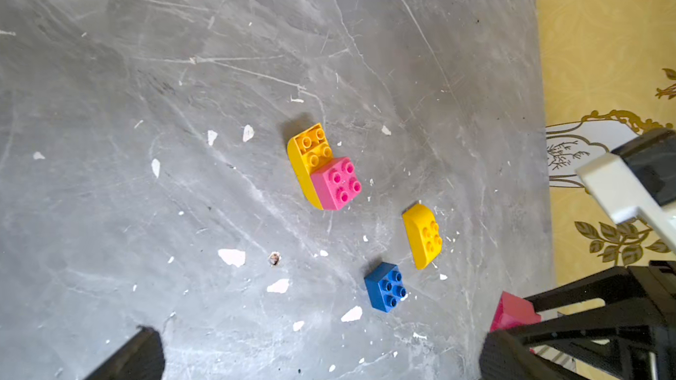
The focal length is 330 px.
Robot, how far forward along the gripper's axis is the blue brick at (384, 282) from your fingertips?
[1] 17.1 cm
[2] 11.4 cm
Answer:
[1] 17.1 cm
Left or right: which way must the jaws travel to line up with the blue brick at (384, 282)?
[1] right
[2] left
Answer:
[1] right
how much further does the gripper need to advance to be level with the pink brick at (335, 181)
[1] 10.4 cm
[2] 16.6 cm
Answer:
[2] 16.6 cm
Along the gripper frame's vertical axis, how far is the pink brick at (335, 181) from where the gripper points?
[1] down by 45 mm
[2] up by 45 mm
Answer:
[1] down by 45 mm
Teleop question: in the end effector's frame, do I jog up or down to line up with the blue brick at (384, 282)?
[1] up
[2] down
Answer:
[2] down
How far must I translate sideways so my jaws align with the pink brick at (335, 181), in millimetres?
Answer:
right by 15 mm
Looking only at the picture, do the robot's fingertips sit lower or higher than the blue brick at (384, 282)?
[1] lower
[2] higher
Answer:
[1] lower
